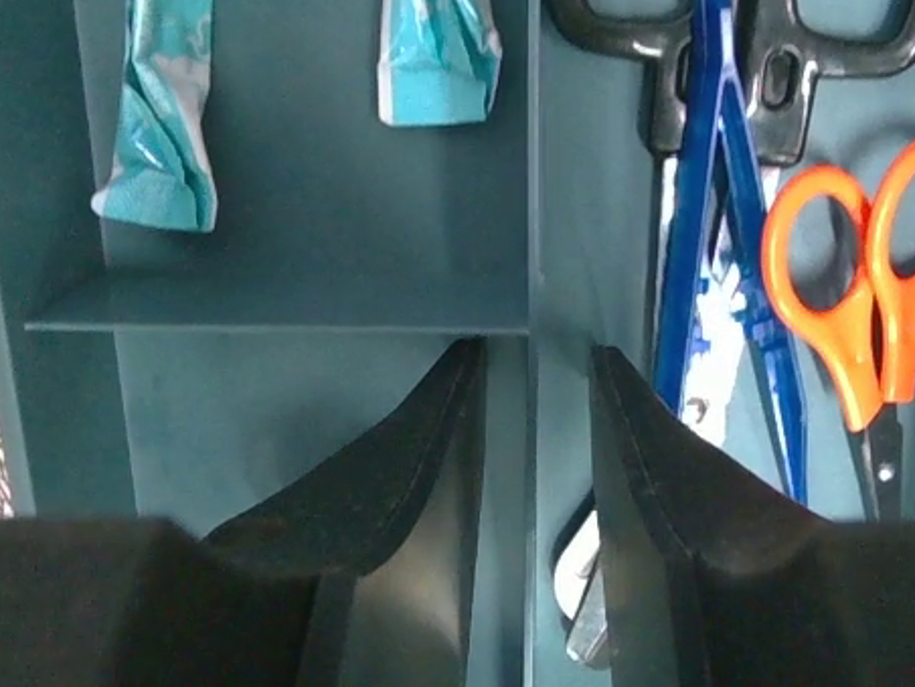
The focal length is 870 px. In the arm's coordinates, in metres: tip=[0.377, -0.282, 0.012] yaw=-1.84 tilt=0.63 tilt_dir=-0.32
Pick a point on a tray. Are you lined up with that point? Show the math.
Tray: at (199, 357)
Where the gripper would land, going straight down: (539, 353)
Error right in the picture ≈ -0.061 m
Error up in the picture ≈ -0.002 m
Picture right, in the arm's axes = (cos(yaw), sin(yaw)) = (cos(-1.84), sin(-1.84)) = (-0.266, -0.964)
Picture up, in the arm's axes = (-sin(yaw), cos(yaw)) = (0.964, -0.266)
Move = error right × picture right + error up × picture up = -0.061 × (-0.266, -0.964) + (-0.002) × (0.964, -0.266) = (0.014, 0.059) m
New position = tip + move = (0.377, -0.282) + (0.014, 0.059) = (0.391, -0.223) m
Distance to move = √(0.014² + 0.059²) = 0.061 m
Lined up (within 0.02 m)? 0.061 ≥ 0.02, so no
